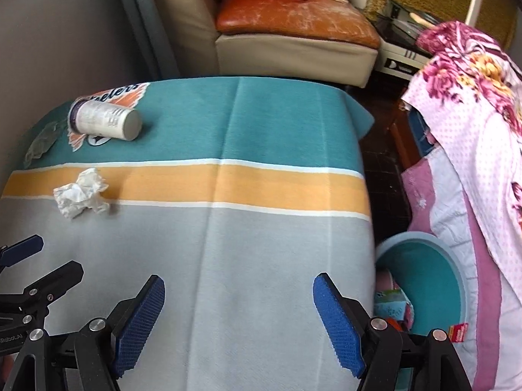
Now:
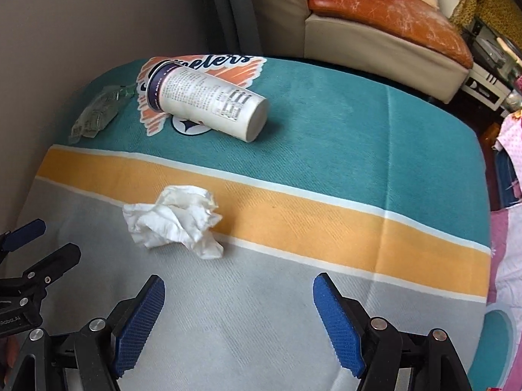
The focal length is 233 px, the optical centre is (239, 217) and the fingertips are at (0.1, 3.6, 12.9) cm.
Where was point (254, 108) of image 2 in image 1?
[125, 116]
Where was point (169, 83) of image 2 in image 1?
[80, 113]
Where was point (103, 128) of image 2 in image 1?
[46, 151]
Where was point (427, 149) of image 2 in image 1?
[270, 111]
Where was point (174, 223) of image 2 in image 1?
[78, 191]
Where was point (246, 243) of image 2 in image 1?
[126, 201]
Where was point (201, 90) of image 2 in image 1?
[97, 113]
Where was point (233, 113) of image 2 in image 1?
[114, 123]
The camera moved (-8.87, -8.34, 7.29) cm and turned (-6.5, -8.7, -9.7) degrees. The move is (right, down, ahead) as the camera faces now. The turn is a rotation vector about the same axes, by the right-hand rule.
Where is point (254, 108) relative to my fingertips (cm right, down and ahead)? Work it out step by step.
In image 1: (125, 116)
Lens distortion: too large to triangulate
Depth: about 16.6 cm
Right of the camera: about 1.1 cm
Down from the camera: about -8.4 cm
Offset = (right, down, depth) - fingertips = (1.1, -8.4, 16.6) - (0.1, 3.6, 12.9) = (1.0, -12.0, 3.7) cm
Would closing now pinch that exact spot? no
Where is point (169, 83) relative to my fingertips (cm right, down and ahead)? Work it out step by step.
In image 1: (80, 113)
Lens distortion: too large to triangulate
Depth: about 17.8 cm
Right of the camera: about -6.4 cm
Down from the camera: about -12.0 cm
Offset = (right, down, depth) - fingertips = (-6.4, -12.0, 17.8) - (0.1, 3.6, 12.9) = (-6.5, -15.6, 4.9) cm
Would closing now pinch that exact spot? no
